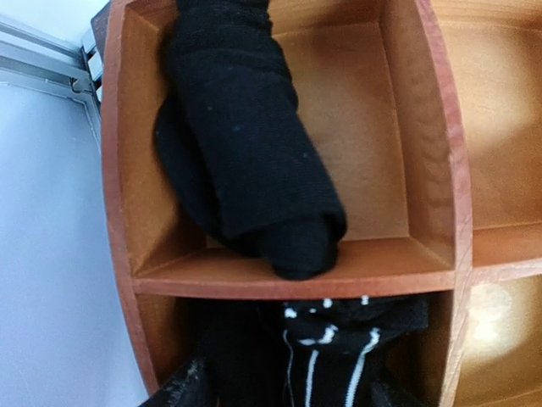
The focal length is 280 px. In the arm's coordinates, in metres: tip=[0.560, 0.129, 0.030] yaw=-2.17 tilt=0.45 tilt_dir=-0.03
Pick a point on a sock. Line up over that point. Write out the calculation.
Sock: at (243, 165)
Spot straight below the gripper: (281, 357)
Error right in the image: about 0.000 m
Error up in the image: about 0.064 m
Image right, in the arm's axes = (cos(yaw), sin(yaw)) = (cos(-2.17), sin(-2.17)) = (-0.564, -0.826)
Image up, in the arm's axes = (-sin(yaw), cos(yaw)) = (0.826, -0.564)
Move = error right * image right + error up * image up = 0.000 * (-0.564, -0.826) + 0.064 * (0.826, -0.564) = (0.053, -0.036) m
Goal = tip + move = (0.560, 0.129) + (0.053, -0.036) = (0.613, 0.093) m
Length of the move = sqrt(0.053^2 + (-0.036)^2) = 0.064 m
Lined up before moving (within 0.02 m)? 0.064 >= 0.02, so no
